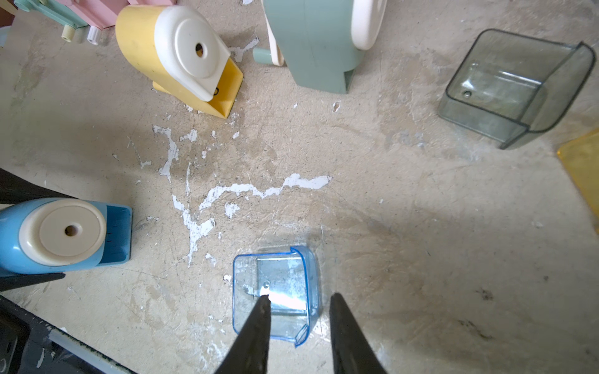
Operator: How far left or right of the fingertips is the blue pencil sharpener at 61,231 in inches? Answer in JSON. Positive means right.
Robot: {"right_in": -7.2}
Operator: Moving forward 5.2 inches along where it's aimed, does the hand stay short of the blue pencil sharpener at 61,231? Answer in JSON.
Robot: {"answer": false}
